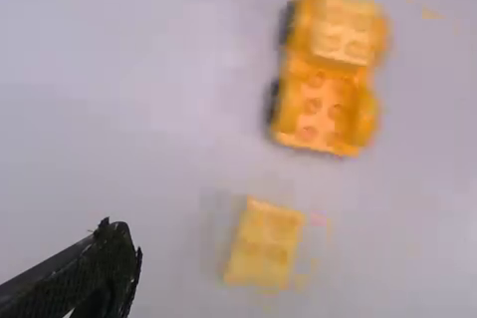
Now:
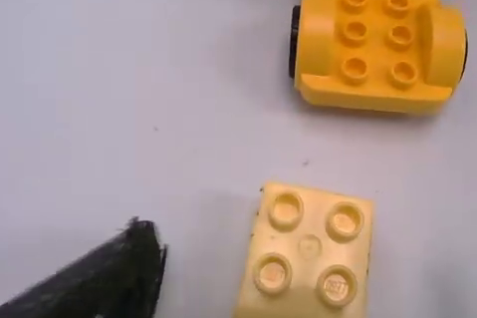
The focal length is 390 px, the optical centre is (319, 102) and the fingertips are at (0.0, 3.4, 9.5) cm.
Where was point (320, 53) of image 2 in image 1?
[289, 125]
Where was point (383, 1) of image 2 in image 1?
[335, 80]
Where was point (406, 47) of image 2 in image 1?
[342, 119]
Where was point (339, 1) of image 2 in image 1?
[306, 79]
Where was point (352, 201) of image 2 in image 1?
[291, 215]
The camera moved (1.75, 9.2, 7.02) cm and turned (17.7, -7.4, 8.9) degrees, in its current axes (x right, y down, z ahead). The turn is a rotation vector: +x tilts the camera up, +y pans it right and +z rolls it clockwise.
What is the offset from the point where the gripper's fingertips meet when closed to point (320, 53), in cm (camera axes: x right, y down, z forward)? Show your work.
Same point in image 1: (289, 125)
Lens distortion: small
Without the rotation = (289, 125) rotated by (-17.7, 7.4, -8.9) degrees = (353, 253)
Parallax in y = 253 − 53 = 200 px
Pixels from centre = 253 − 102 = 151 px
Depth = (focal length × move down − pixels from centre × move ahead) / parallax = (390 × 9.2 − 151 × 7.02) / 200 = (3588 − 1060.02) / 200 = 2527.98 / 200 = 12.6 cm
Right of the camera = (x − centre x) × depth / focal length = (320 − 319) × 12.6 / 390 = 0.0 cm
Down from the camera = (y − centre y) × depth / focal length = (53 − 102) × 12.6 / 390 = -1.6 cm
From the fingertips = (right, down, depth) − fingertips = (0.0, -1.6, 12.6) − (0.0, 3.4, 9.5) = (0.0, -5.0, 3.1) cm
Between the fingers? no
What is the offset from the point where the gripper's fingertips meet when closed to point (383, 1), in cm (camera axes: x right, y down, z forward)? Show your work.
Same point in image 1: (335, 80)
Lens distortion: small
Without the rotation = (335, 80) rotated by (-17.7, 7.4, -8.9) degrees = (393, 196)
Parallax in y = 196 − 1 = 195 px
Pixels from centre = 196 − 102 = 94 px
Depth = (focal length × move down − pixels from centre × move ahead) / parallax = (390 × 9.2 − 94 × 7.02) / 195 = (3588 − 659.88) / 195 = 2928.12 / 195 = 15.0 cm
Right of the camera = (x − centre x) × depth / focal length = (383 − 319) × 15.0 / 390 = 2.5 cm
Down from the camera = (y − centre y) × depth / focal length = (1 − 102) × 15.0 / 390 = -3.9 cm
From the fingertips = (right, down, depth) − fingertips = (2.5, -3.9, 15.0) − (0.0, 3.4, 9.5) = (2.5, -7.3, 5.5) cm
Between the fingers? no
